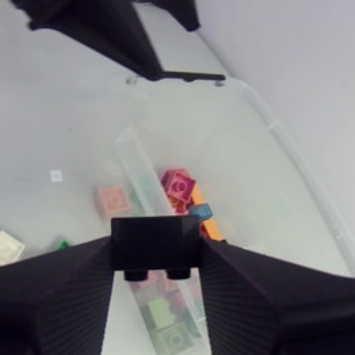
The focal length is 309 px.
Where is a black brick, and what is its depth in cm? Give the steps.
Position in the image: (152, 240)
Edges: (157, 216), (158, 270)
Apparent span = sqrt((158 - 157)**2 + (270 - 216)**2) = 54 px
Physical span ~ 1.8 cm
Depth = focal length * physical span / apparent span = 309 * 1.8 / 54 = 10.3 cm
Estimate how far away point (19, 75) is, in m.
0.472
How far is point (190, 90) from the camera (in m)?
0.320
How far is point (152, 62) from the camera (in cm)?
17.0
